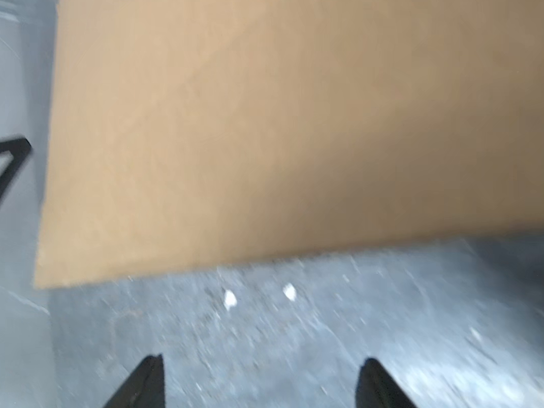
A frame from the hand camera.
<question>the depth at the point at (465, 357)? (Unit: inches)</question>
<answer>5.0</answer>
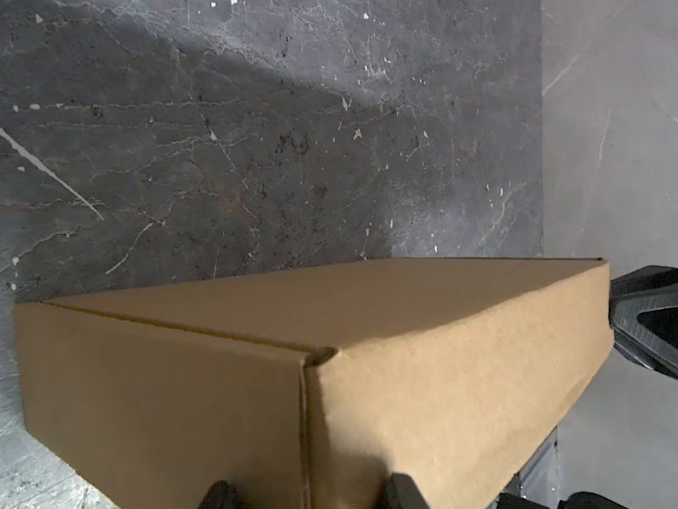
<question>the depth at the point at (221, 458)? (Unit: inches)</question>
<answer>3.6</answer>
